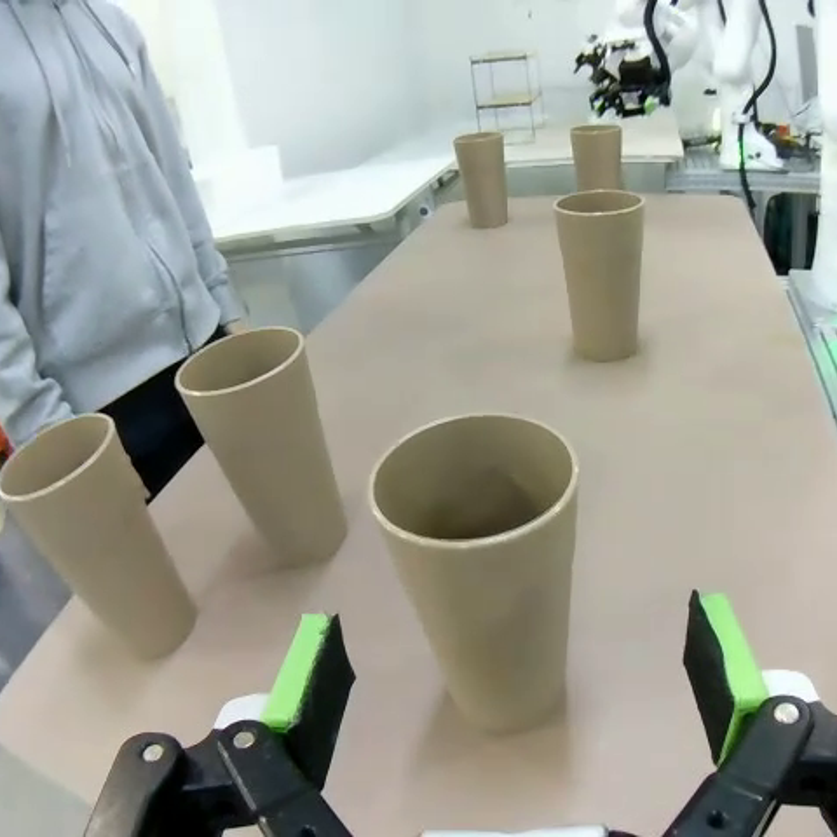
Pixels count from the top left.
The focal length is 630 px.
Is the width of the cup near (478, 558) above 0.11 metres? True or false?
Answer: False
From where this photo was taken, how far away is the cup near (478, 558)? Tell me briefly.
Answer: It's roughly 0.229 metres from the lens.
